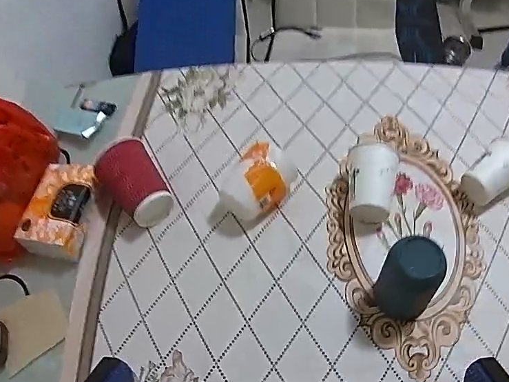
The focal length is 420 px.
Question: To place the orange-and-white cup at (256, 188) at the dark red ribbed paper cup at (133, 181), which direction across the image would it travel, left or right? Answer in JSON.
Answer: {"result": "left"}

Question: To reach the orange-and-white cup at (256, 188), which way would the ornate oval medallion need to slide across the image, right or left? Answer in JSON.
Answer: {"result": "left"}

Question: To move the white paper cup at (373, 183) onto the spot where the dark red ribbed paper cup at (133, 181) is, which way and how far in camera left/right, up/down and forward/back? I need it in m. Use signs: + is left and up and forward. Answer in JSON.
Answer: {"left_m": 0.310, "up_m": 0.006, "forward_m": 0.004}

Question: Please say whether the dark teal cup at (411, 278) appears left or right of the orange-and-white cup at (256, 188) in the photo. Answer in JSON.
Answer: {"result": "right"}

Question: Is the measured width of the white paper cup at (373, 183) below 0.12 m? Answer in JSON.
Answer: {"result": true}

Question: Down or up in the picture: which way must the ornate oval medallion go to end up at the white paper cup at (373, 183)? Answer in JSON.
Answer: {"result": "up"}

